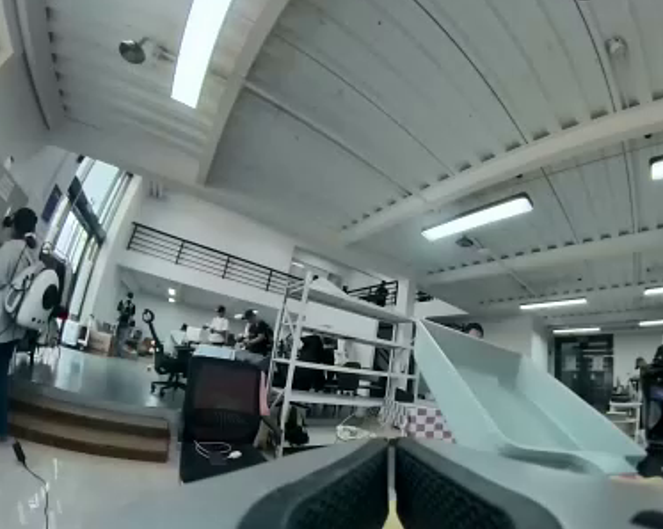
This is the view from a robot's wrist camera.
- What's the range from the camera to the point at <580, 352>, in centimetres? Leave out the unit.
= 393.6
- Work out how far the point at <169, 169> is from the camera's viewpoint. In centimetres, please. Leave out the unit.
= 294.1
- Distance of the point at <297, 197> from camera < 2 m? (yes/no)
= no
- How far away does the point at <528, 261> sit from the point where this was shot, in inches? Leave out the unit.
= 127.2
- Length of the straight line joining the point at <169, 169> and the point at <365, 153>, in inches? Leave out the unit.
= 86.7
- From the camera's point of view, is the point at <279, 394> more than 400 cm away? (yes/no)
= no
